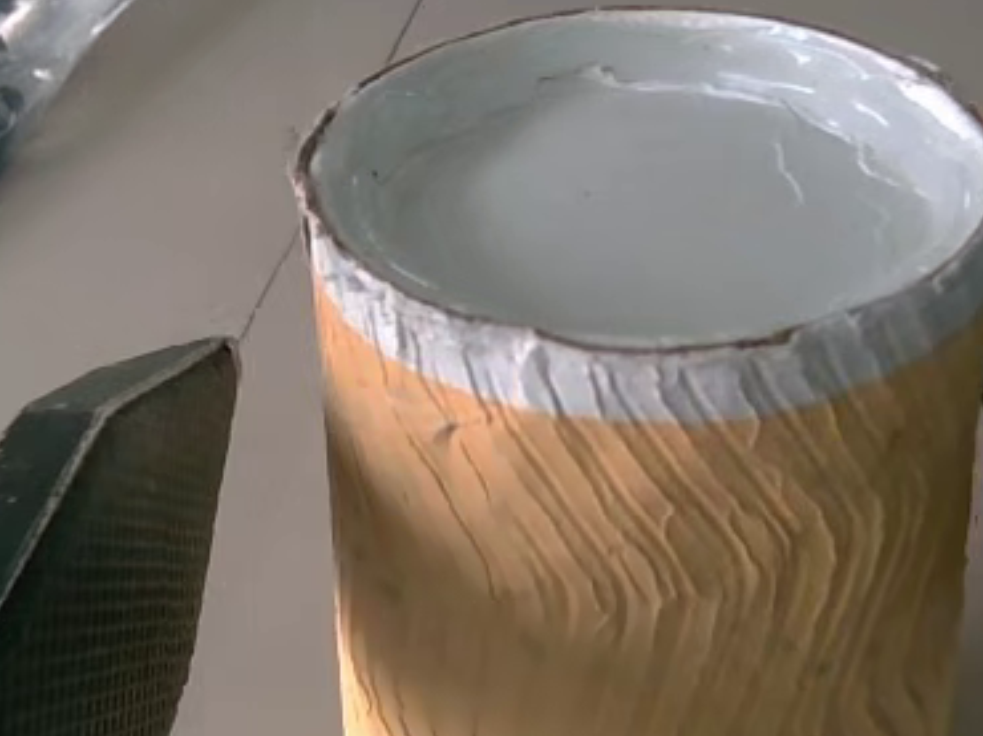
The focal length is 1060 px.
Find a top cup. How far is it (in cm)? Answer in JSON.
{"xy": [652, 543], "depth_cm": 7.1}
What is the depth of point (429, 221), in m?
0.086
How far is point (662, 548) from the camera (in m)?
0.071
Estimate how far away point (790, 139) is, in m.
0.094
